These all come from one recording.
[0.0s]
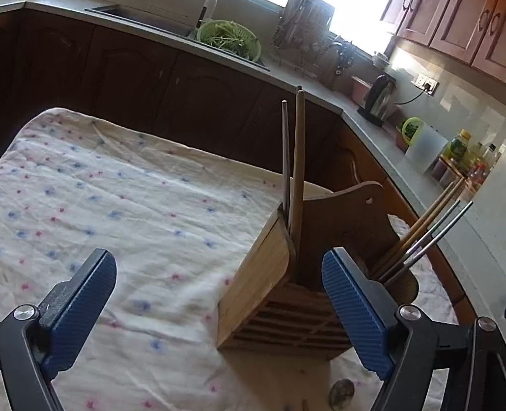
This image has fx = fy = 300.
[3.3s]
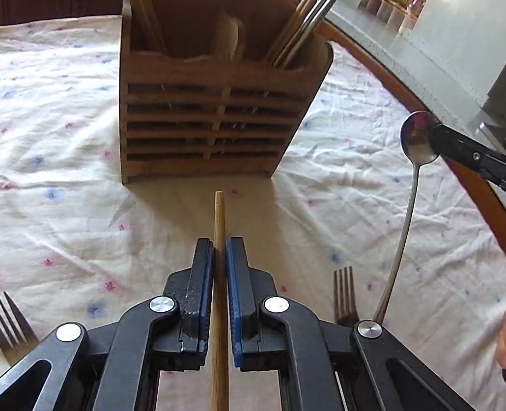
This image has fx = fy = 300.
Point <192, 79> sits 17.5 cm from the camera.
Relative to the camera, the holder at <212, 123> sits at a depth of 21.2 cm.
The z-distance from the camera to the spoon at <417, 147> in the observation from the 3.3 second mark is 18.6 cm.
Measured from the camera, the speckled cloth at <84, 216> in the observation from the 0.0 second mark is 30.5 cm away.
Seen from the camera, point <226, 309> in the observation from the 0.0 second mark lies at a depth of 28.5 cm.
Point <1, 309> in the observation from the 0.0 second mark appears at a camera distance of 18.1 cm.
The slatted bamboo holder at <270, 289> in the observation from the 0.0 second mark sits 21.1 cm from the camera.
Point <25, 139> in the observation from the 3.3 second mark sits 21.6 cm from the camera.
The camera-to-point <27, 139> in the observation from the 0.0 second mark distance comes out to 33.7 cm.
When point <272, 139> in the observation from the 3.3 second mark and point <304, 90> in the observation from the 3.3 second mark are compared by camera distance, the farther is point <272, 139> in the observation from the 3.3 second mark.
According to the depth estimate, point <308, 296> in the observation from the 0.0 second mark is 21.9 cm from the camera.
